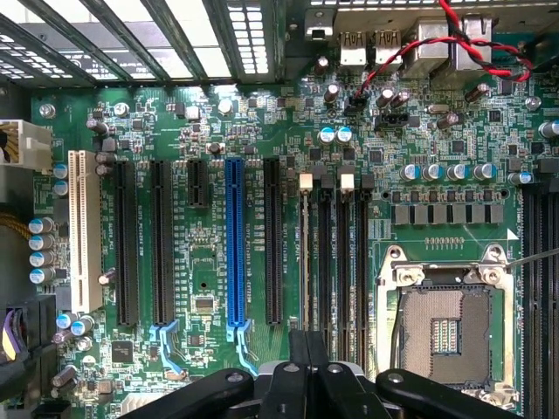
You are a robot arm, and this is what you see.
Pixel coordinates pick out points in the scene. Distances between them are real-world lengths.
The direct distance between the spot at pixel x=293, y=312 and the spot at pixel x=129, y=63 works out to 15.5 cm.
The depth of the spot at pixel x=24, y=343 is 17.0 cm.
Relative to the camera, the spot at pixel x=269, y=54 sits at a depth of 15.7 cm.
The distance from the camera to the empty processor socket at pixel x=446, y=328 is 19.2 cm.
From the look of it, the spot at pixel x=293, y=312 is 19.3 cm from the camera.
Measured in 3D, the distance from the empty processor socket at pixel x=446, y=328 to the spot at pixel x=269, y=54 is 17.3 cm.
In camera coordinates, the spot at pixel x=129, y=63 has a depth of 16.8 cm.
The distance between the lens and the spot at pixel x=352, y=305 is 19.2 cm.
